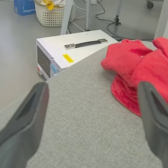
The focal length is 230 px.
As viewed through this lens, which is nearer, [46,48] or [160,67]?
[160,67]

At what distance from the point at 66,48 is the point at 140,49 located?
497 millimetres

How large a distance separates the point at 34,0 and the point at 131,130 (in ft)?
4.12

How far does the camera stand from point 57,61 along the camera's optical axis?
73.1cm

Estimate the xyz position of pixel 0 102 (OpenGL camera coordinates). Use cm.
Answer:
(-31.1, -6.7, -83.6)

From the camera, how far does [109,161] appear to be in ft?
0.77

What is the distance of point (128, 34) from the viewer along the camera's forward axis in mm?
1358

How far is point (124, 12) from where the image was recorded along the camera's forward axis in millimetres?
1698

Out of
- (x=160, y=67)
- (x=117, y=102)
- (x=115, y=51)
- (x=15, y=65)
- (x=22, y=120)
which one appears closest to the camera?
(x=22, y=120)

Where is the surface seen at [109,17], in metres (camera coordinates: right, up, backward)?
(0.183, 0.474, -1.576)

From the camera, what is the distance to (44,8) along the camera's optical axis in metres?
1.26

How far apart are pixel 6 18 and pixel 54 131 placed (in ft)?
4.60

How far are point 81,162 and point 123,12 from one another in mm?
1623

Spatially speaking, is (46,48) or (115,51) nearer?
(115,51)

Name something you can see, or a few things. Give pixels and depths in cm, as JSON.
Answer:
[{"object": "basket", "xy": [50, 9], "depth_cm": 123.9}, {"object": "garment", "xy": [167, 76], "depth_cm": 26.9}]

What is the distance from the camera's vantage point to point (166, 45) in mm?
314

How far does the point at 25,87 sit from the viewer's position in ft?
2.99

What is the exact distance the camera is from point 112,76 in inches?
14.31
